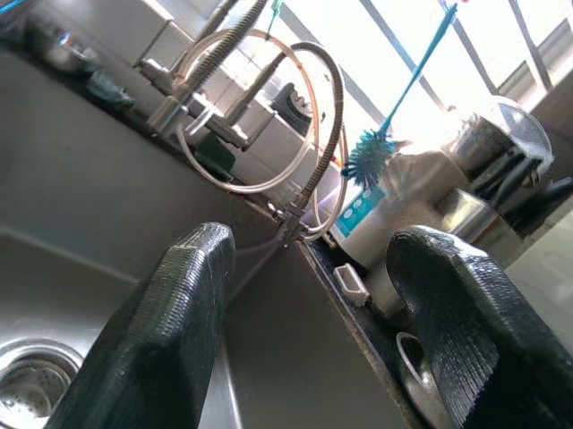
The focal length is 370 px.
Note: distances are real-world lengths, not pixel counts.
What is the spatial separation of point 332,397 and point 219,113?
0.40 meters

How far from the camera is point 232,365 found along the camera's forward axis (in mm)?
561

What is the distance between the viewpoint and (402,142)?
62.8 centimetres

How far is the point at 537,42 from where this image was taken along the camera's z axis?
718mm

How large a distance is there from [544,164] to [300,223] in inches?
14.73

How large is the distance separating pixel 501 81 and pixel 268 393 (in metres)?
0.73

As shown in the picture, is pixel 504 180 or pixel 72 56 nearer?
pixel 72 56

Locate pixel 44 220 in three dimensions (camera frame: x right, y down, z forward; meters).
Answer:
(-0.330, 0.011, 0.482)

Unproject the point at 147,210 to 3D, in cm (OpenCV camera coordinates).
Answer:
(-20.9, -0.3, 52.9)

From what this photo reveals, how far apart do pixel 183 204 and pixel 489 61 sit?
2.167ft

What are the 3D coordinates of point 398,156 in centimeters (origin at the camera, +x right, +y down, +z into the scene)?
(18.1, -9.2, 60.2)

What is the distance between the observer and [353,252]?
2.041 feet

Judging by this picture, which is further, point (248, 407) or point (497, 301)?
point (248, 407)

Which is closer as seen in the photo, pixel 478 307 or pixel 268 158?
pixel 478 307

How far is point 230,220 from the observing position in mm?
586

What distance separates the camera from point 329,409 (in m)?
0.42

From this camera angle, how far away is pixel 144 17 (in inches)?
17.97

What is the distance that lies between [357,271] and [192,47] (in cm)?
42.4

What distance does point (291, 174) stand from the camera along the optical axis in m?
0.63

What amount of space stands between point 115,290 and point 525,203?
0.63 metres

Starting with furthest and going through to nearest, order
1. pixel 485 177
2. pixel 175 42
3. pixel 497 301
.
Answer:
pixel 485 177 > pixel 175 42 > pixel 497 301

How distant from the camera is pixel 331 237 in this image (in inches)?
25.64

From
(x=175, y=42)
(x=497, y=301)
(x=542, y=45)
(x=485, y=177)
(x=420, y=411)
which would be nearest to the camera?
(x=497, y=301)
